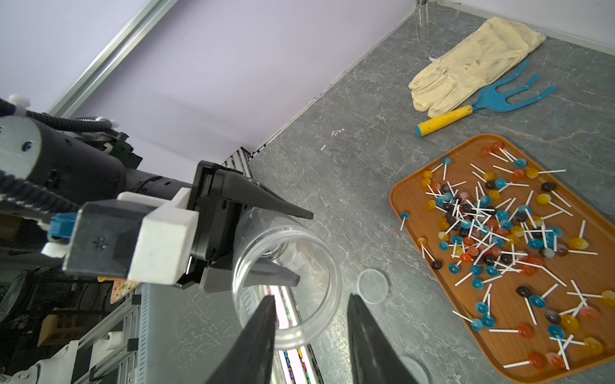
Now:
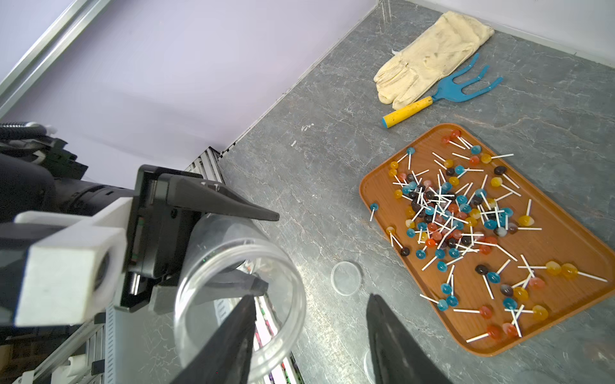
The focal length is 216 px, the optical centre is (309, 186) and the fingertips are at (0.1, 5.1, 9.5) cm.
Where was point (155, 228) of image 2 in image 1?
[209, 216]
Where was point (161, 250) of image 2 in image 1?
[212, 236]
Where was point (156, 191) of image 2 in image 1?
[211, 184]
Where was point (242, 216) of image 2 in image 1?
[283, 212]
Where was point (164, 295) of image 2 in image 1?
[212, 276]
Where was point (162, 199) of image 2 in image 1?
[217, 191]
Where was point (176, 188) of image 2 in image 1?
[230, 182]
